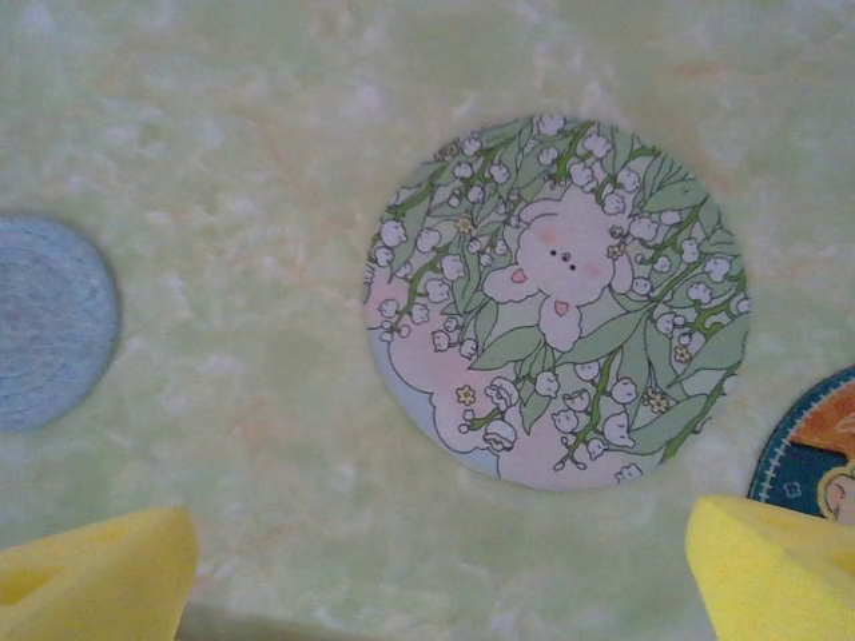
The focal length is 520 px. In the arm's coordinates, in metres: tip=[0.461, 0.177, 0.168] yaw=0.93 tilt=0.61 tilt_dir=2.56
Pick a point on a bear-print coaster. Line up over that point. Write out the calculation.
Bear-print coaster: at (556, 299)
Going straight down, the gripper lands at: (453, 458)
Offset right in the picture ≈ 0.051 m
Offset up in the picture ≈ 0.072 m
Picture right, in the arm's axes = (cos(yaw), sin(yaw)) = (cos(0.93), sin(0.93)) = (0.598, 0.802)
Picture up, in the arm's axes = (-sin(yaw), cos(yaw)) = (-0.802, 0.598)
Move = offset right * picture right + offset up * picture up = 0.051 * (0.598, 0.802) + 0.072 * (-0.802, 0.598) = (-0.027, 0.084) m
New position = tip + move = (0.461, 0.177) + (-0.027, 0.084) = (0.434, 0.261) m
Length of the move = sqrt((-0.027)^2 + 0.084^2) = 0.088 m
Lined up before moving (within 0.02 m)? 0.088 >= 0.02, so no
